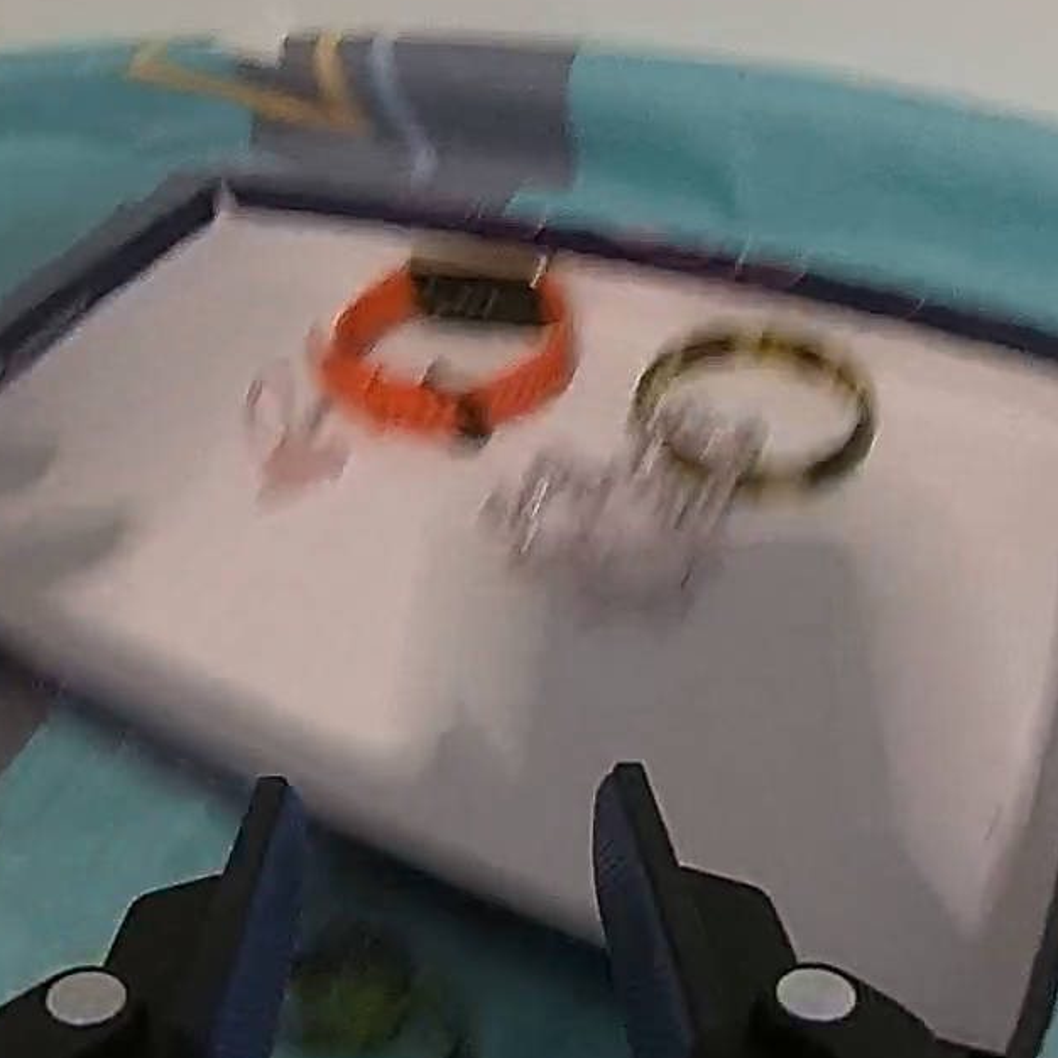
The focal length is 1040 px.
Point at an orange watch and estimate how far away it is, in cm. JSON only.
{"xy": [441, 406], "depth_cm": 25.6}
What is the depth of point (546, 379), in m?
0.26
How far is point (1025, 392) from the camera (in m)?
0.23
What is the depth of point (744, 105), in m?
0.33
